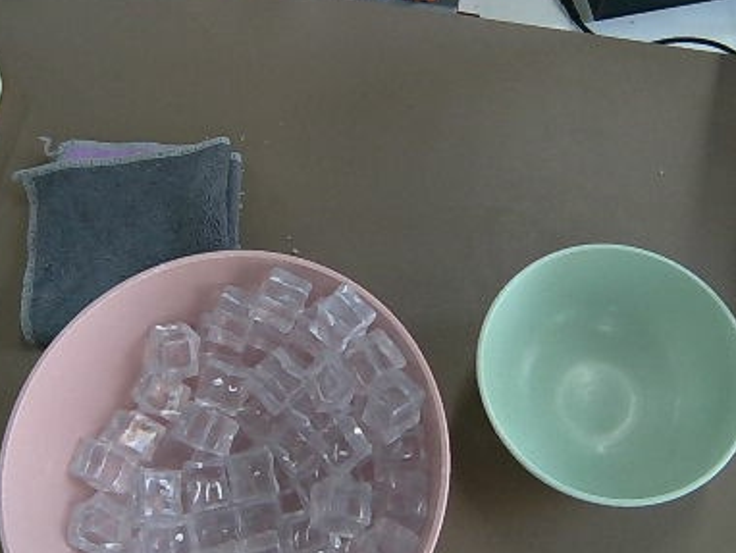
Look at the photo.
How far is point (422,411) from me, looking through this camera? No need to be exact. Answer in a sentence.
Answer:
It's 41 cm away.
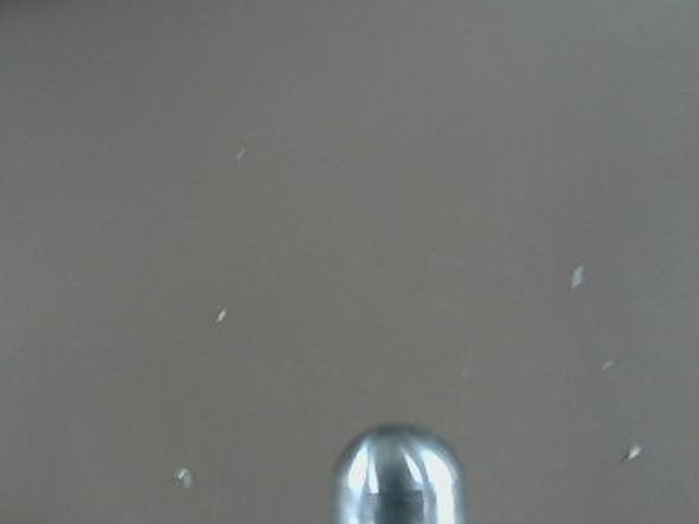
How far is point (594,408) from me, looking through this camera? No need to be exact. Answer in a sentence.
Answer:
It's 38 cm away.
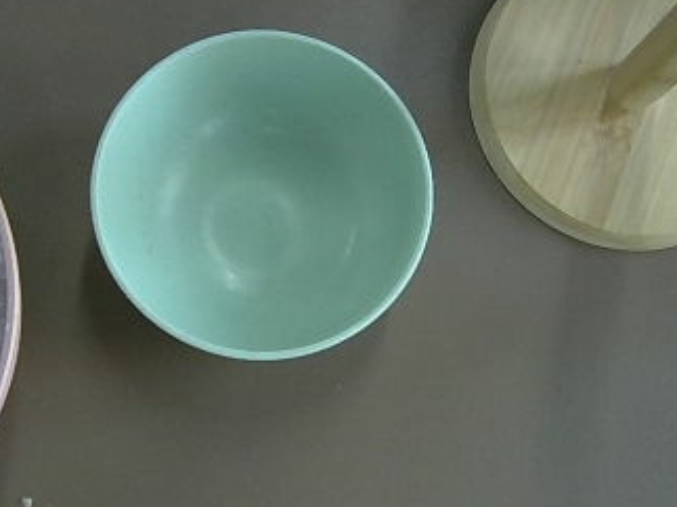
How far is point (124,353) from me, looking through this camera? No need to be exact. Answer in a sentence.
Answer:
It's 42 cm away.
